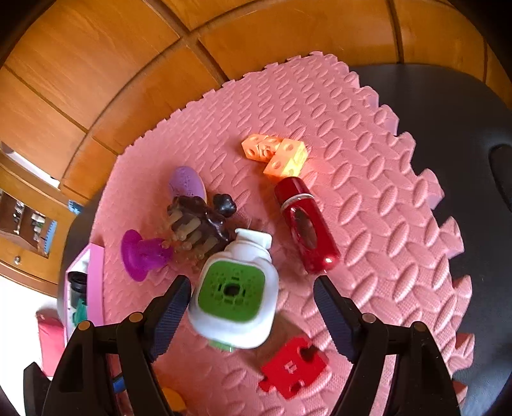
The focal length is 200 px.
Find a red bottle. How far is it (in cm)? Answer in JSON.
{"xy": [312, 236], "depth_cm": 11.9}
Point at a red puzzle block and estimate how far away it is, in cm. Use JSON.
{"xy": [294, 369], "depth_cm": 9.5}
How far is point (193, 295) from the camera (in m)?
0.107
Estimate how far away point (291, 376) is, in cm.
9.3
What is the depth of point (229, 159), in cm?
21.4
